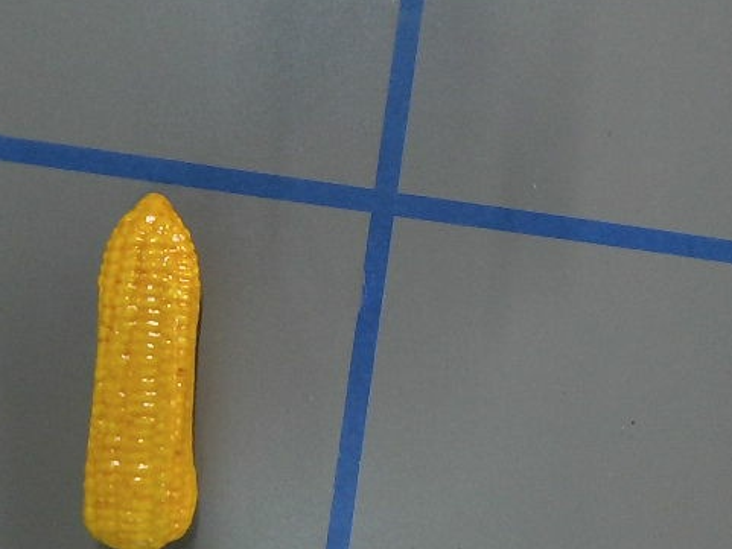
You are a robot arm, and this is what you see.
**Question:** Let me know the depth of the point at (294, 11). A rough figure will do.
**Answer:** 294 mm

**Question:** Say whether the point at (565, 463) sits closer to the lens than the point at (114, 405) does. Yes or no?
**Answer:** no

**Question:** Camera-to-point at (451, 297) range? A rough figure will do.
**Answer:** 302 mm

**Question:** How far apart, point to point, are the point at (366, 499) and the point at (565, 463)? A rough figure will do.
**Answer:** 89 mm

**Question:** Find out if the point at (703, 536) is farther than 700 mm from the camera
Yes or no?
**Answer:** no

**Question:** Please tell me the depth of the point at (44, 423) as seen from the camera. A rough figure will do.
**Answer:** 287 mm

**Question:** Tell me how far into the scene the point at (366, 499) sits, measured from the camera. A rough figure will do.
**Answer:** 299 mm

